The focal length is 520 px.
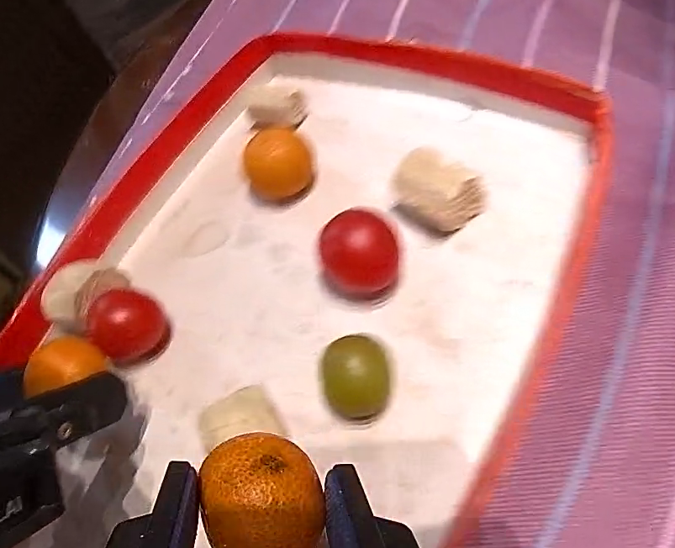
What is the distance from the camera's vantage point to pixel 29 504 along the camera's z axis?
0.089 m

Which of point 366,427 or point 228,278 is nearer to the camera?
point 366,427

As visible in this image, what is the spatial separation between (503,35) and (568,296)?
191 millimetres

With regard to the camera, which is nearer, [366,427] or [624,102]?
[366,427]

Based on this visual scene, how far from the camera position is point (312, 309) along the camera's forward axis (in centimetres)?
20.5

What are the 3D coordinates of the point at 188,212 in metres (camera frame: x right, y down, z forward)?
(-0.075, -0.032, 0.254)

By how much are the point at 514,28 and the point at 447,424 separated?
0.236m

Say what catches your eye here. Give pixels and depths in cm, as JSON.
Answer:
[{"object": "red-rimmed white tray", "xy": [595, 165], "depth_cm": 18.5}]

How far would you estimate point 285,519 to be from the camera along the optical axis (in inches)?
4.11

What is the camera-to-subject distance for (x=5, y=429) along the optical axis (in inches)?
4.22

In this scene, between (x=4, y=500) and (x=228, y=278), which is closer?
(x=4, y=500)

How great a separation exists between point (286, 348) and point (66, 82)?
1073 millimetres

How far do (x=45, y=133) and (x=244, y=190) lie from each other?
1012mm

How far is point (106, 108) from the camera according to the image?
402 millimetres

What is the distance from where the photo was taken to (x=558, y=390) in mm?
168

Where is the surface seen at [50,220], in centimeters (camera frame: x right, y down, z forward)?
(-20.5, -4.4, 33.2)

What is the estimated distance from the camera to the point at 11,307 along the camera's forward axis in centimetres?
118.4

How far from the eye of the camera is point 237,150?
27.3 cm
